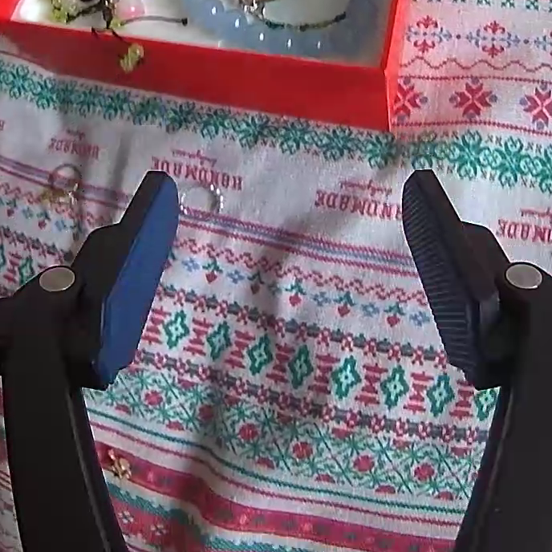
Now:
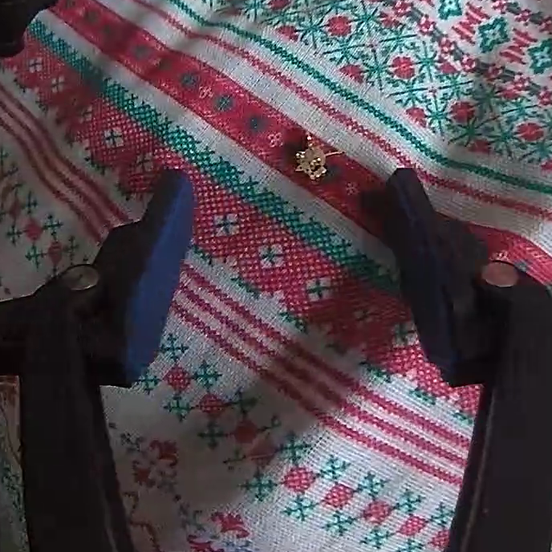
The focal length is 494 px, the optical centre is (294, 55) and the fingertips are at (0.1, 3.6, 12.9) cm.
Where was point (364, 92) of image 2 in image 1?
[135, 421]
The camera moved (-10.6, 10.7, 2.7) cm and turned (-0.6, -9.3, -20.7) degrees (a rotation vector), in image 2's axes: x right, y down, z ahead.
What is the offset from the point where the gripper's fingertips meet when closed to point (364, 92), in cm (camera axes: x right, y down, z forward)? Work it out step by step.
Match in image 1: (135, 421)
Lens distortion: too large to triangulate
Estimated depth ~ 13.8 cm
Right of the camera = (x - centre x) * depth / focal length = (364 - 294) * 13.8 / 494 = 2.0 cm
Down from the camera = (y - centre y) * depth / focal length = (92 - 55) * 13.8 / 494 = 1.0 cm
Offset = (right, down, depth) - fingertips = (2.0, 1.0, 13.8) - (0.1, 3.6, 12.9) = (1.9, -2.6, 0.9) cm
If I closed now, would that point be between the fingertips? no
